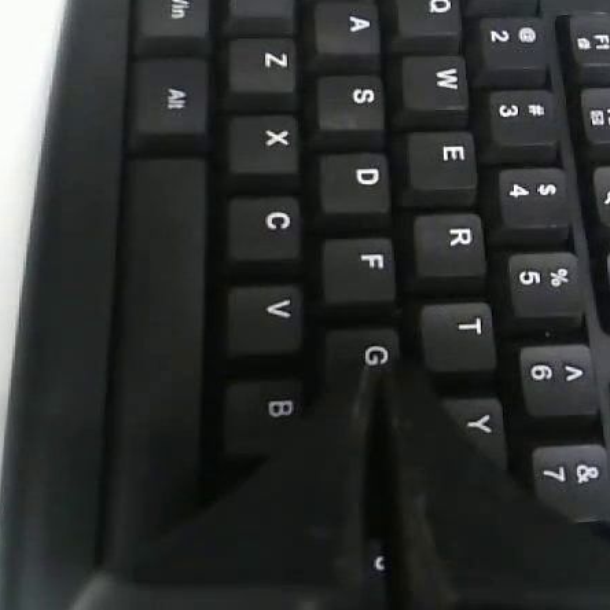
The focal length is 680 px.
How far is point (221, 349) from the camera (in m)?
0.132
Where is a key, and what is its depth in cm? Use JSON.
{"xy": [172, 11], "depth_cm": 15.2}
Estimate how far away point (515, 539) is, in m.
0.062
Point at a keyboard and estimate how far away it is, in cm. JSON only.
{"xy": [329, 165], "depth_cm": 14.3}
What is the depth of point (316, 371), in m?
0.131
